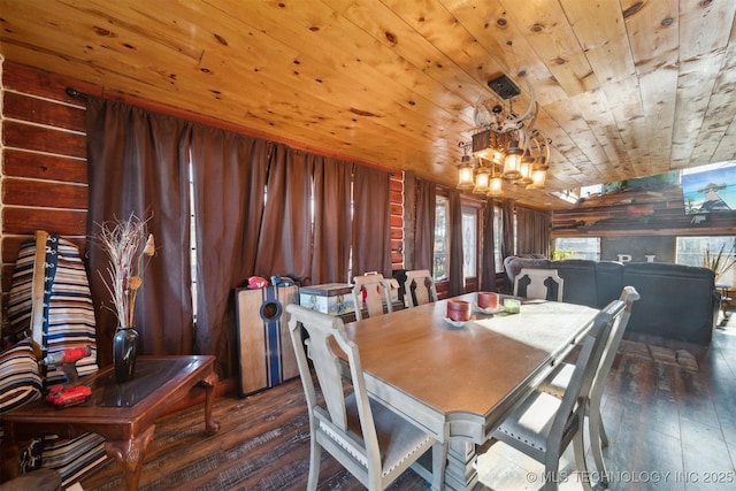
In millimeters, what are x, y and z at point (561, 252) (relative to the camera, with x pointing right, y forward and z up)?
(5534, 7648, -197)

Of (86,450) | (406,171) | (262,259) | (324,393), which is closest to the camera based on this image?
(324,393)

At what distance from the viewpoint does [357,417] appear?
1.19m

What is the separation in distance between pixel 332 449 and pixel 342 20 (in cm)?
190

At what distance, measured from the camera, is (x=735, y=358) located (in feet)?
9.37

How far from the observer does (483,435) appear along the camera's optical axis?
0.80 metres

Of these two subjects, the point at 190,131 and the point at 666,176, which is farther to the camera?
the point at 666,176

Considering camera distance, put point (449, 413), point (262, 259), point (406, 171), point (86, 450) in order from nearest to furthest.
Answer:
point (449, 413)
point (86, 450)
point (262, 259)
point (406, 171)

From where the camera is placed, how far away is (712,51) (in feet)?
4.53

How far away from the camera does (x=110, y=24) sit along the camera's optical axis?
3.98 ft

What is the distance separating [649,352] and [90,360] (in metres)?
5.06

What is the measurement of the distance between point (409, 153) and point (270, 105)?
5.10ft

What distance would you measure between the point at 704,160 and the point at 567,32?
143 inches

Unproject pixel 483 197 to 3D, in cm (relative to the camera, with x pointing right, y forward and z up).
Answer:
(234, 543, 98)

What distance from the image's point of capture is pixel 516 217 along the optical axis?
258 inches

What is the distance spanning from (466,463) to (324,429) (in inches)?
25.1

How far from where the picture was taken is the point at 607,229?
6801 mm

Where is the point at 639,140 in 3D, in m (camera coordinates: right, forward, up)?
(2.64, 2.60, 1.02)

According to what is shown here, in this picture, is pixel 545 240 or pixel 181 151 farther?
pixel 545 240

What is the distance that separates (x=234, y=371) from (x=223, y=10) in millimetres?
2424

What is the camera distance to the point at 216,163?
2166 millimetres

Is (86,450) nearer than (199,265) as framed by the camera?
Yes

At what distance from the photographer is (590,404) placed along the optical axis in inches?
53.7
